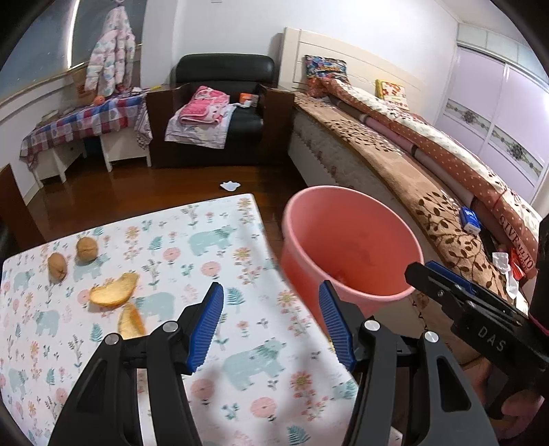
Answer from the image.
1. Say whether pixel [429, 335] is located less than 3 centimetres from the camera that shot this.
No
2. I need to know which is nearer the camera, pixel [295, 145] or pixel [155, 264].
Pixel [155, 264]
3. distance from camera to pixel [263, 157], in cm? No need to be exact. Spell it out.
One hundred thirty-three centimetres
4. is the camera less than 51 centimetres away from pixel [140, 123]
No
